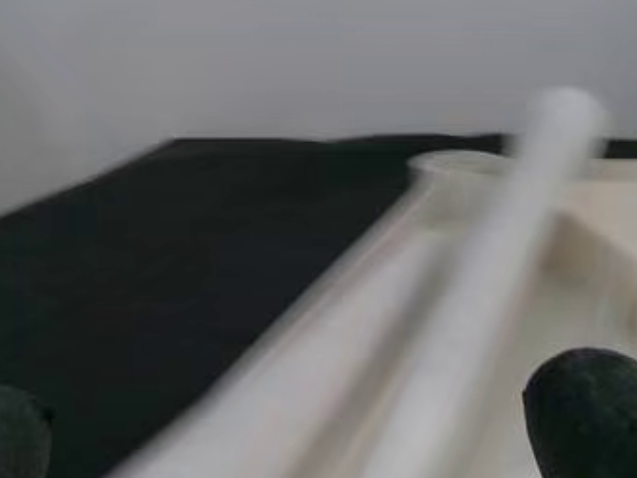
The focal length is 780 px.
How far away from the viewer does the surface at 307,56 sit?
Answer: 81.3 cm
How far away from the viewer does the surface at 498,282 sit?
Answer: 31.6 cm
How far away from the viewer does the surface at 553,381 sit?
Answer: 9.7 cm
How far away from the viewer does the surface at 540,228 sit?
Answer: 36.8 cm
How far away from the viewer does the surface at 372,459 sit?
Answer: 22.1 cm
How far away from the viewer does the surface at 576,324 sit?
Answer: 32.2 cm
